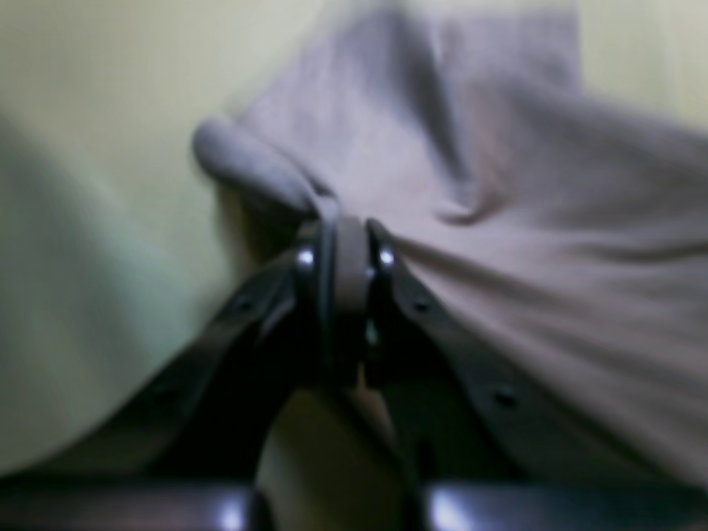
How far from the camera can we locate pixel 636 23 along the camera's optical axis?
0.32 meters

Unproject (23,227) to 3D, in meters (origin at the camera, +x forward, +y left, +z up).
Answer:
(0.198, 0.172, 0.020)

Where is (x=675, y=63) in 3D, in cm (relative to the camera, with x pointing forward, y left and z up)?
(30.0, -23.3, 14.6)

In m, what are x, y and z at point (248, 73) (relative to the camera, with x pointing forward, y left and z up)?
(0.251, 0.067, 0.121)

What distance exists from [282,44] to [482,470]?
0.910 feet

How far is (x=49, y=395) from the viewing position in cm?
17.1

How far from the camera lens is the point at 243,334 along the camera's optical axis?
0.07 m

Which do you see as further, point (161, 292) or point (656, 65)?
point (656, 65)

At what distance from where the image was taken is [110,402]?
0.17 metres

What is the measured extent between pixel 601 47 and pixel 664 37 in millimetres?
57

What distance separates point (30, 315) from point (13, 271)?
0.03 metres

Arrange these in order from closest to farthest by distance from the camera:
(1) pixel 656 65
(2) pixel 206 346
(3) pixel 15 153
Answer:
(2) pixel 206 346 → (3) pixel 15 153 → (1) pixel 656 65

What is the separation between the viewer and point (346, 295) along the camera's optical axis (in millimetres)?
100

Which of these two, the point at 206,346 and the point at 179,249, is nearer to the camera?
the point at 206,346

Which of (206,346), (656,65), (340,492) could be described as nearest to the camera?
(206,346)

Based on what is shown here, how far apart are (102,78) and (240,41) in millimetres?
90

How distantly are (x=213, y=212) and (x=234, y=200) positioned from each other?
0.01 m

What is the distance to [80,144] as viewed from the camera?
0.717 ft

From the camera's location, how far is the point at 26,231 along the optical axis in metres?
0.20

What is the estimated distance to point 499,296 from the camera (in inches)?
7.38

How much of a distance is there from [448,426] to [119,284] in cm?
18.2

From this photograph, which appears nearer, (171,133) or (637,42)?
(171,133)

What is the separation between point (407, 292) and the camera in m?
0.09
